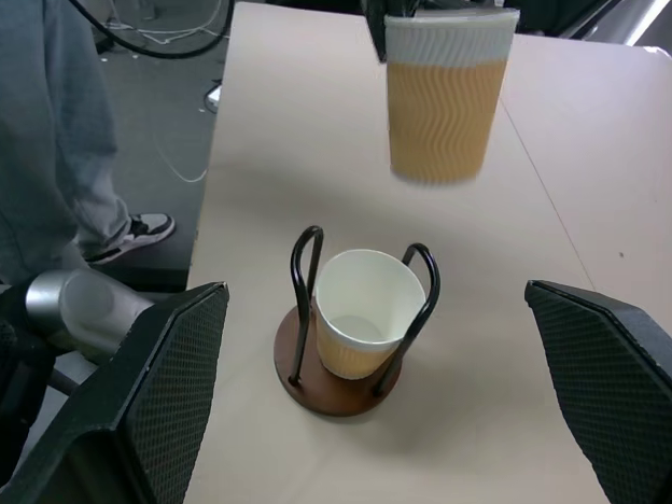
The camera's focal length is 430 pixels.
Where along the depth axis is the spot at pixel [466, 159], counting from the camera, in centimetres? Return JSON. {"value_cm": 24.4}
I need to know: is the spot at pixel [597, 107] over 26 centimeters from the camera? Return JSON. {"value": true}
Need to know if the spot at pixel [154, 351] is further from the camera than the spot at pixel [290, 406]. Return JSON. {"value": false}
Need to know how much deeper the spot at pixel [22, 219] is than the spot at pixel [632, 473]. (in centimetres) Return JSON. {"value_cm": 64.3}
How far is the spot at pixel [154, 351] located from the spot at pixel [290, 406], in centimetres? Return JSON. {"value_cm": 26.7}
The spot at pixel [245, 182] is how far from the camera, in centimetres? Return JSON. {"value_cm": 44.2}
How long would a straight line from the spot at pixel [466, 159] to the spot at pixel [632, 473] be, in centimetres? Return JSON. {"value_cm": 19.8}
